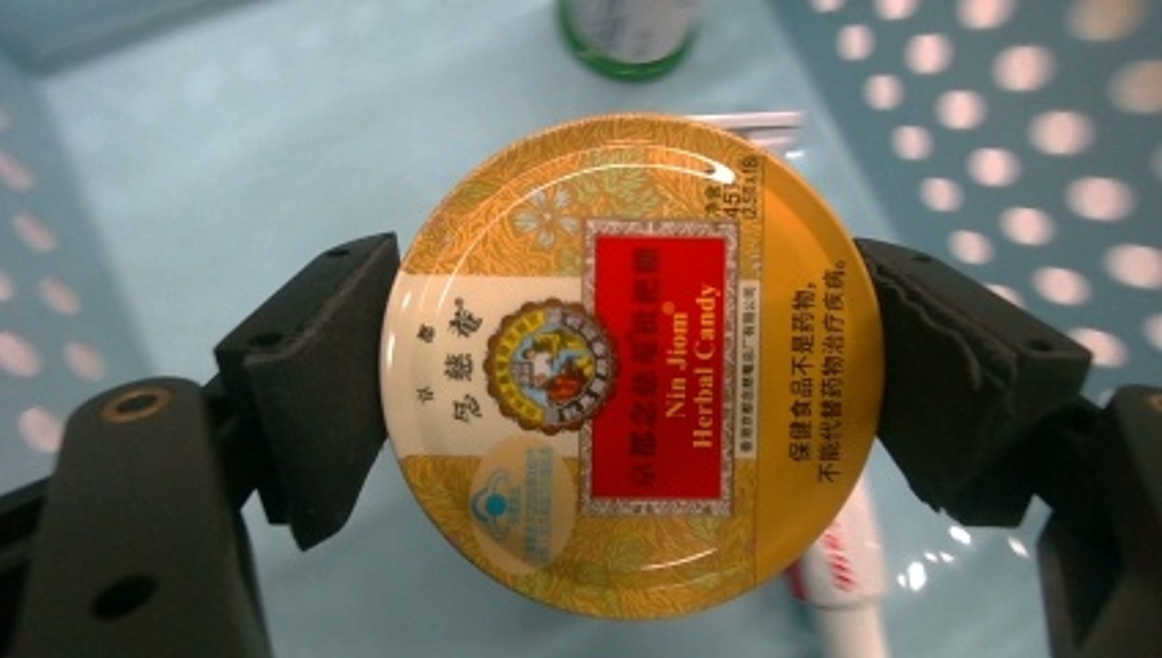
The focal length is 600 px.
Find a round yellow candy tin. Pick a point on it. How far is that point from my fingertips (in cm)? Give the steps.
Where the fingertips would meet: at (607, 303), depth ~ 10.8 cm
Round yellow candy tin: at (631, 363), depth ~ 7.4 cm
Ahead = object depth - fingertip depth = 7.4 - 10.8 = -3.4 cm
Right of the fingertips ~ 0.2 cm
Down from the fingertips ~ 0.9 cm
Straight-line distance = sqrt(ahead**2 + right**2 + down**2) = sqrt((-3.4)**2 + 0.2**2 + 0.9**2) = 3.5 cm
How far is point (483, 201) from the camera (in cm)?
7.4
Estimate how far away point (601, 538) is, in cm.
7.4
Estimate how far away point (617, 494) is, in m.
0.074
